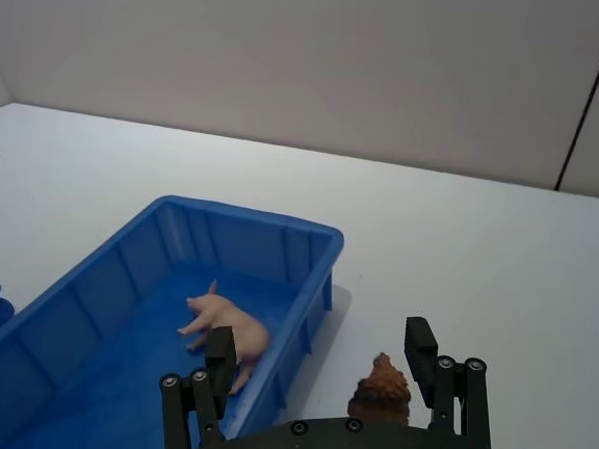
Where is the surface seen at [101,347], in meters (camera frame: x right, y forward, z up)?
(-0.158, 0.328, -0.099)

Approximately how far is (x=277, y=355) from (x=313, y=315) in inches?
3.08

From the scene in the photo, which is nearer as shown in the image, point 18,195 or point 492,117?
point 492,117

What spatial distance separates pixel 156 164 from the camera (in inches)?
22.99

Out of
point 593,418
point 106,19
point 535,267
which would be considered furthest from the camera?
point 106,19

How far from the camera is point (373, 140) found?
0.55 m

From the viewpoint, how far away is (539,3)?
1.266 feet

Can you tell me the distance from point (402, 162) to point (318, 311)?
296 mm

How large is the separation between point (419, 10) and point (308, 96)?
0.572 ft

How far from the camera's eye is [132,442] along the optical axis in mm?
268

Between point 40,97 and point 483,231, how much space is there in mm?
846

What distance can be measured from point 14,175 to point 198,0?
0.36 metres

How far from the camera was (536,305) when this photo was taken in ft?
1.12

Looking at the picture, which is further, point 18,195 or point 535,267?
point 18,195

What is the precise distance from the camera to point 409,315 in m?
0.34

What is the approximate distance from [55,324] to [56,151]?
0.45m

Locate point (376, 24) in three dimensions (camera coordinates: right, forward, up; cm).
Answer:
(8.8, 46.3, 22.7)

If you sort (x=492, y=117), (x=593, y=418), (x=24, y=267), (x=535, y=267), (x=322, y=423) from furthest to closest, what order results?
(x=492, y=117)
(x=24, y=267)
(x=535, y=267)
(x=593, y=418)
(x=322, y=423)

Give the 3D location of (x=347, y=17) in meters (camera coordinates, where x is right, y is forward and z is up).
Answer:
(0.056, 0.472, 0.240)

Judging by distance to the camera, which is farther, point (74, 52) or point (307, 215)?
point (74, 52)

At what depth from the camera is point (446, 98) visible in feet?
1.55

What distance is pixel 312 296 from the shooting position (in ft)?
0.90

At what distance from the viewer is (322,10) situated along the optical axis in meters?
0.48
